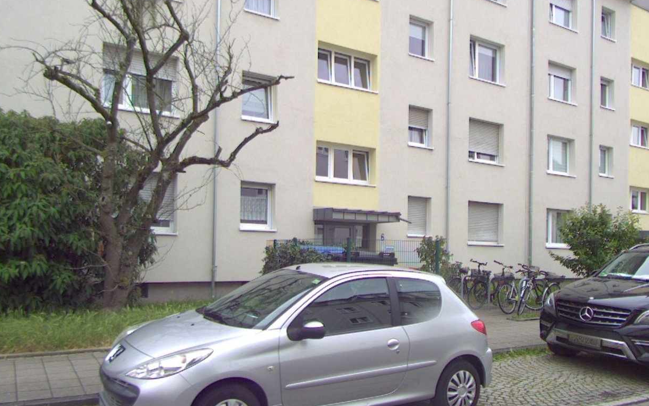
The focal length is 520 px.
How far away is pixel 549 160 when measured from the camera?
21.1 meters

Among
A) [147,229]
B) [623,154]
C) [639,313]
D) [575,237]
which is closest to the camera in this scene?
[639,313]

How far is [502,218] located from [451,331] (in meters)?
14.9

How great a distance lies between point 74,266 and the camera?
365 inches

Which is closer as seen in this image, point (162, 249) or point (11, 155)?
point (11, 155)

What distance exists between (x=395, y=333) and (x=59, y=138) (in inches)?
275

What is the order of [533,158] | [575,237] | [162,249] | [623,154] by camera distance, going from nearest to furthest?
[162,249] → [575,237] → [533,158] → [623,154]

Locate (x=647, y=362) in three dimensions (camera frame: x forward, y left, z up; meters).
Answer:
(6.93, -4.26, -2.03)

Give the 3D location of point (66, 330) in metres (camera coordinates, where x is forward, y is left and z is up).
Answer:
(6.83, 3.51, -1.66)

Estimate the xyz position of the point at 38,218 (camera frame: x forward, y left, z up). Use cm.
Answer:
(788, 442, -23)

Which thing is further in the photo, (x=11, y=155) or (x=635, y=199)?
(x=635, y=199)

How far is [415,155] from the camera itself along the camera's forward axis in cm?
1694

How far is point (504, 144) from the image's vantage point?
63.4 feet

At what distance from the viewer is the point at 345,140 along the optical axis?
50.9ft

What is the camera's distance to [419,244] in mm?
16641

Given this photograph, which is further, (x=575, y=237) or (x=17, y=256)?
(x=575, y=237)

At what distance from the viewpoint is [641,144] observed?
24.8 m

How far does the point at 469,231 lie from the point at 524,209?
281cm

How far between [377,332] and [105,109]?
631cm

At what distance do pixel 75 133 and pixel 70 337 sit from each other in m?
3.78

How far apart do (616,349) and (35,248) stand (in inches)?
361

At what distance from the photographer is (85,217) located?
32.1 feet

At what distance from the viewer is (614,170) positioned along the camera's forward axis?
75.9 feet
